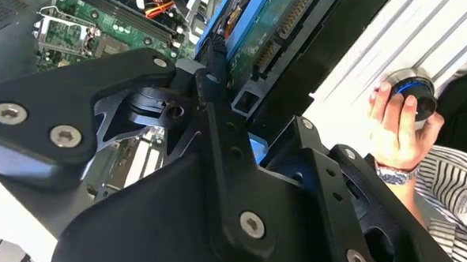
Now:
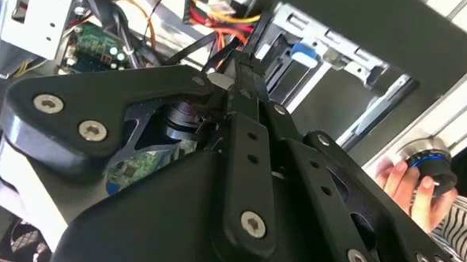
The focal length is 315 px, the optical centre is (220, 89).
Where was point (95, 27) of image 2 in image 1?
out of view
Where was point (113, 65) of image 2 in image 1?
out of view
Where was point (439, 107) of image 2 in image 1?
[421, 34]
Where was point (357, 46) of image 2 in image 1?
out of view
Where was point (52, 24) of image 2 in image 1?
out of view
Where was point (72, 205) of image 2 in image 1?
on the gripper
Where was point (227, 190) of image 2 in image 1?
on the gripper
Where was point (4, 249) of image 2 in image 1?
hidden
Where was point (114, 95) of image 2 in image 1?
on the gripper
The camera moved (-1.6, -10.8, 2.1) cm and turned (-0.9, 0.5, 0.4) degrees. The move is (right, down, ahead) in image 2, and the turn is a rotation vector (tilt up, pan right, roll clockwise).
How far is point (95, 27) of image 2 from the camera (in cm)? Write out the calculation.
In image 1: out of view, so can't triangulate
Depth ~ 34.3 cm
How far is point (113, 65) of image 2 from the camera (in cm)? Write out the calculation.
In image 1: out of view, so can't triangulate
Depth ~ 35.0 cm
